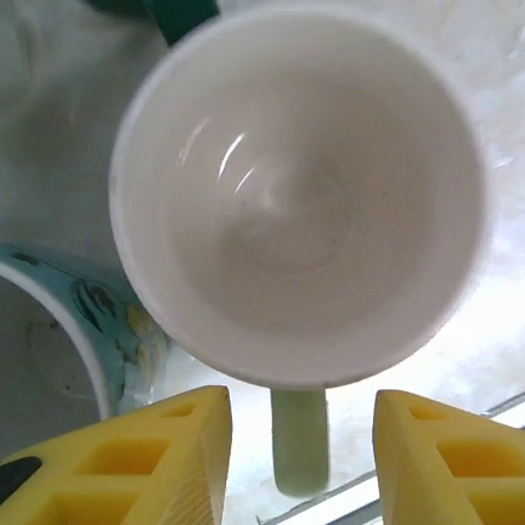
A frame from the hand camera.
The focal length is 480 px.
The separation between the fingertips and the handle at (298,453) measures 2.3 centimeters.
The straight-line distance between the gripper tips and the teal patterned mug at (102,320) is 5.1 centimeters.
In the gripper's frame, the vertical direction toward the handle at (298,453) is down.
